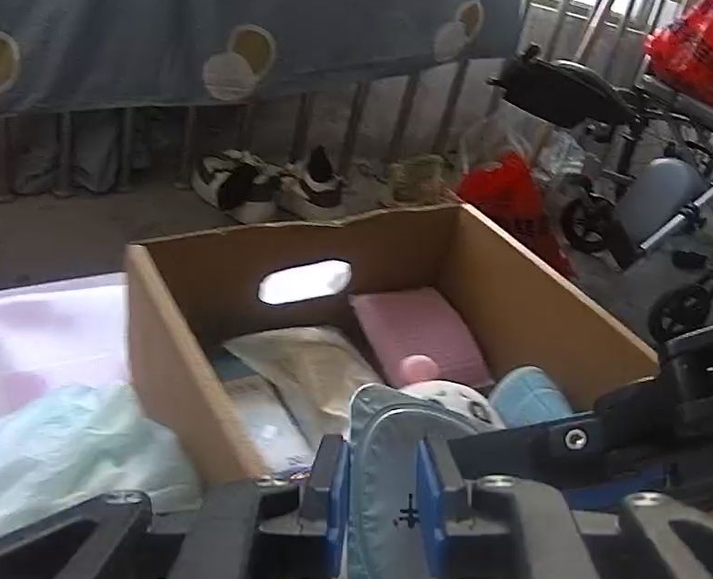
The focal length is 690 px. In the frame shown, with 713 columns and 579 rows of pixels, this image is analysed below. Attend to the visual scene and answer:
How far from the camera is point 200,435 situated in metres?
0.344

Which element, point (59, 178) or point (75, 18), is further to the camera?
point (59, 178)

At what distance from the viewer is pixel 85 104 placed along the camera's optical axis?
1358 millimetres

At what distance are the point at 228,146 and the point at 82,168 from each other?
0.365m

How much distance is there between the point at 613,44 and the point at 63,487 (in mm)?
2164

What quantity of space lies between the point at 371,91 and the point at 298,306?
1312 millimetres

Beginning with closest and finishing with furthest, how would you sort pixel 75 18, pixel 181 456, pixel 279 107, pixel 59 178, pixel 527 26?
1. pixel 181 456
2. pixel 75 18
3. pixel 59 178
4. pixel 279 107
5. pixel 527 26

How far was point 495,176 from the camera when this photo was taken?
1619 mm

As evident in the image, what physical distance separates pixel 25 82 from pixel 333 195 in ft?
2.451

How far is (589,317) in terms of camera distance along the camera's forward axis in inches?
18.65

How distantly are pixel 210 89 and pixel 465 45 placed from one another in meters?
0.689

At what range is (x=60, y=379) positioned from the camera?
47.3cm

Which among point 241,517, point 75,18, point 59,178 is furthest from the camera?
point 59,178

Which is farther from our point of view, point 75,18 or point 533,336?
point 75,18

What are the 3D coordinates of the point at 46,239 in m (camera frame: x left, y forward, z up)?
(0.656, 1.344, 0.104)

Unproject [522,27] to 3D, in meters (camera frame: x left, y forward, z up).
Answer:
(-0.467, 1.809, 0.744)

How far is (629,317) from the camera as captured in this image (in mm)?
1593

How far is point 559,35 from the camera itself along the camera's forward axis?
74.24 inches

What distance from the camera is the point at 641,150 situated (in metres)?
1.882

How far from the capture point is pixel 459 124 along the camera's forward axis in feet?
6.342

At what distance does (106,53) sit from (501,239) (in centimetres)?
110.7

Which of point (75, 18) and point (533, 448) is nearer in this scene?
point (533, 448)

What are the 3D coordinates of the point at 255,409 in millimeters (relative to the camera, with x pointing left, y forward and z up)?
(69, 459, -81)
